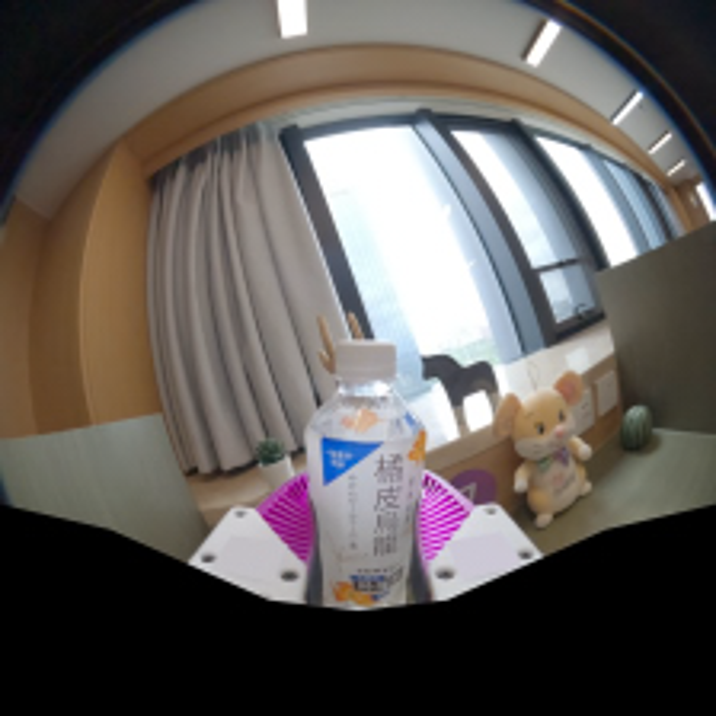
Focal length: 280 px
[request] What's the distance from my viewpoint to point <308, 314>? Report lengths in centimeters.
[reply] roughly 76.8 centimetres
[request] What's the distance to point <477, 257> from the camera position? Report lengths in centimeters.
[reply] roughly 115.3 centimetres
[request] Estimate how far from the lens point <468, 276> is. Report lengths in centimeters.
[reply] roughly 113.6 centimetres
